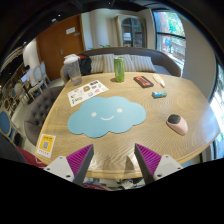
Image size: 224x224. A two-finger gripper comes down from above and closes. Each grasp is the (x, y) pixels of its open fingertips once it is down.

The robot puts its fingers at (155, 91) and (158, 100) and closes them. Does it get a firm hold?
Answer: Yes

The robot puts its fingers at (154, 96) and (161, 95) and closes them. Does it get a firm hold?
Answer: No

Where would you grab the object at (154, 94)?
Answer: [[161, 91], [169, 98]]

